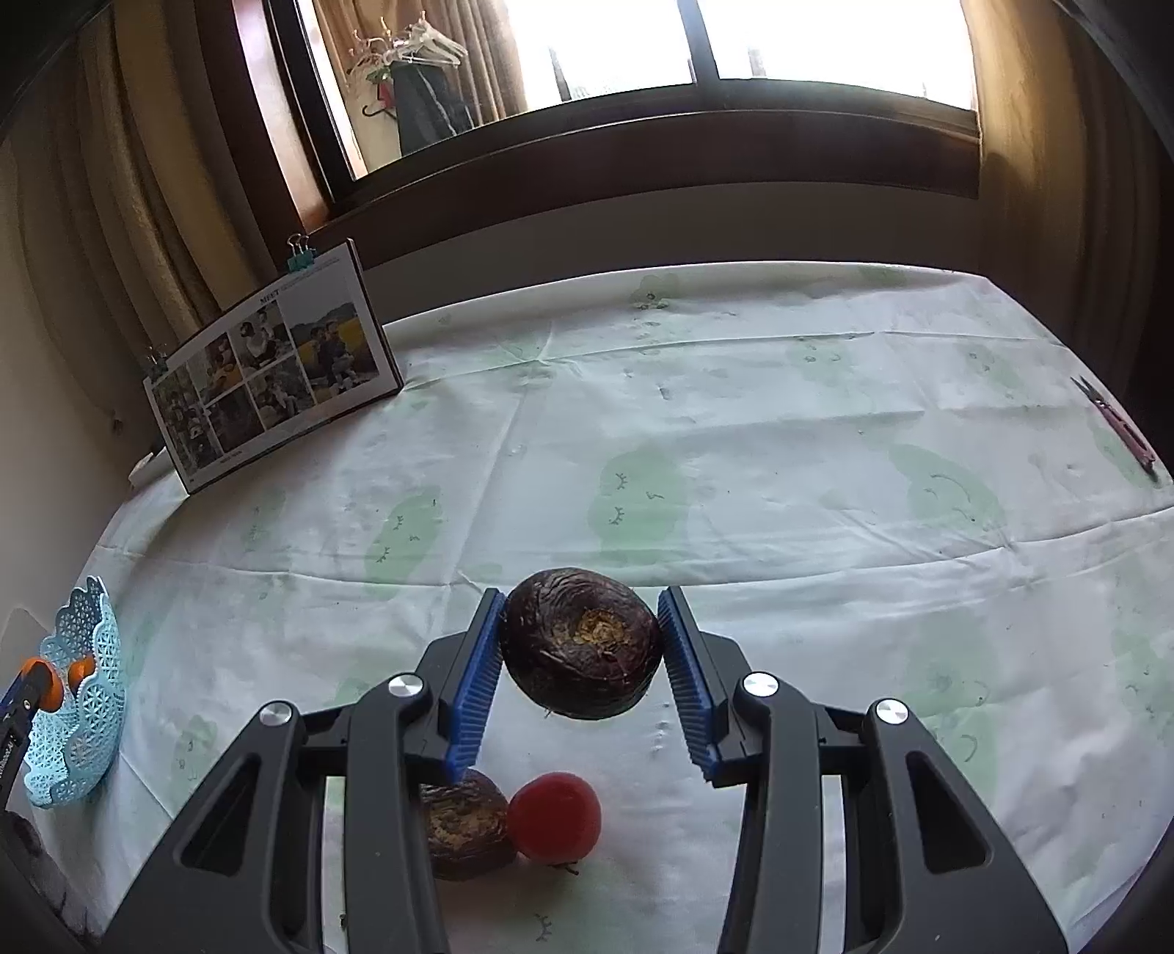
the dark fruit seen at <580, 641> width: 0.040 metres.
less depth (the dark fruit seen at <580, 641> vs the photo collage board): The dark fruit.
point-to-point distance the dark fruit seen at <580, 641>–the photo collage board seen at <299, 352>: 0.374 metres.
